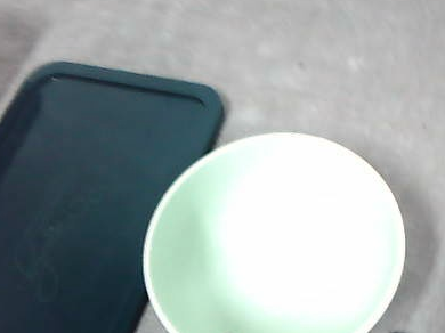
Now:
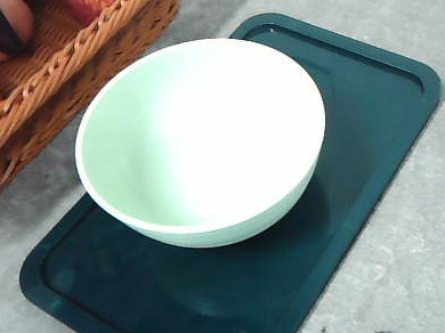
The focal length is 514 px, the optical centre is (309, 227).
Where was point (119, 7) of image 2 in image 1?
out of view
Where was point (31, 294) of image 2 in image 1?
out of view
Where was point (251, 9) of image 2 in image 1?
[37, 61]
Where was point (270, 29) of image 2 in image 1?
[53, 78]
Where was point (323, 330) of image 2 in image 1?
out of view
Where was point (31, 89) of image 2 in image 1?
out of view
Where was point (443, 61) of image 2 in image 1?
[224, 75]
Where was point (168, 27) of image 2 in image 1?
out of view
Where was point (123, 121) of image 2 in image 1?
out of view
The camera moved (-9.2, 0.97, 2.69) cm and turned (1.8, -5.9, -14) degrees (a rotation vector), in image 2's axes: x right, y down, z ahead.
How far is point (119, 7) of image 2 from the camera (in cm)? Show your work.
Match in image 1: out of view, so can't triangulate
Depth ≈ 32.8 cm
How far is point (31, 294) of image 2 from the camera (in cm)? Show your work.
Match in image 1: out of view, so can't triangulate
Depth ≈ 29.6 cm
